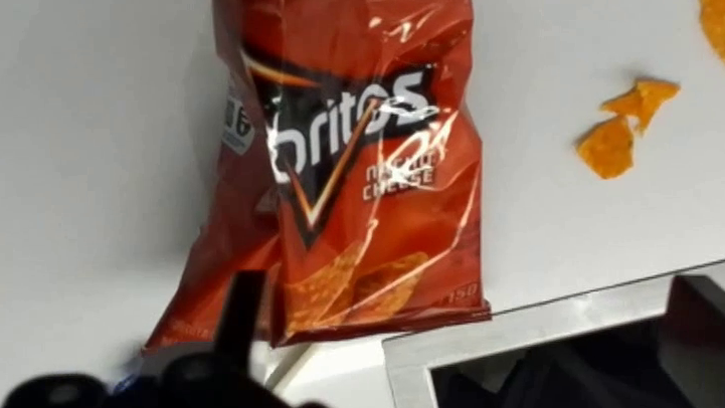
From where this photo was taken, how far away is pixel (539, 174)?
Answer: Close to 11.7 inches.
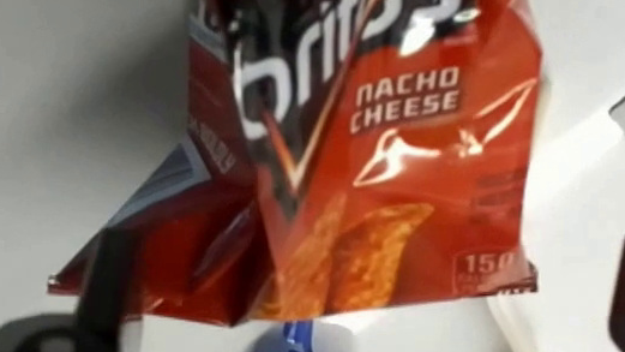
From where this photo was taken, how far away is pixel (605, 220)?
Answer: Close to 10.4 inches.
